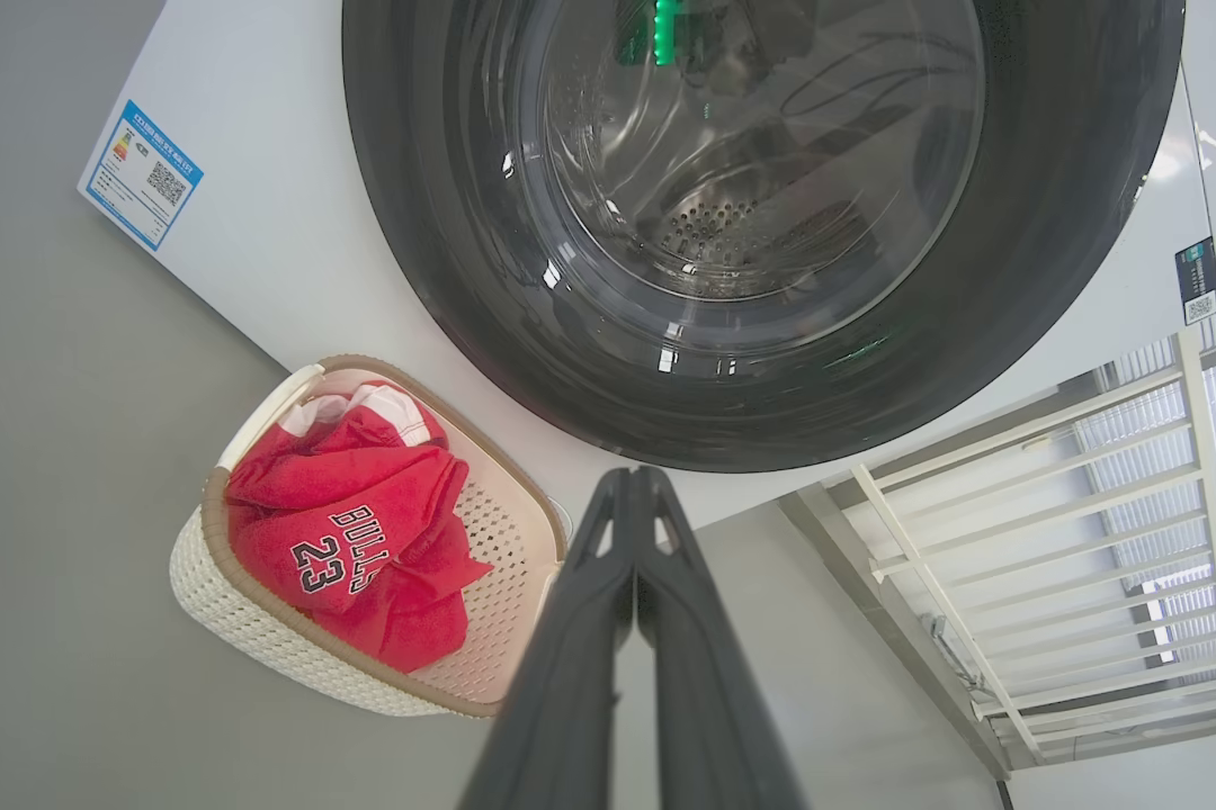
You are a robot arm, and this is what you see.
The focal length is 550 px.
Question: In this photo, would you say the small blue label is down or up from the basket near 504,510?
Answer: Up.

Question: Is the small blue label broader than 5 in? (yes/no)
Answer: No.

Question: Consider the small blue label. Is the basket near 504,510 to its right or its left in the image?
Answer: Right.

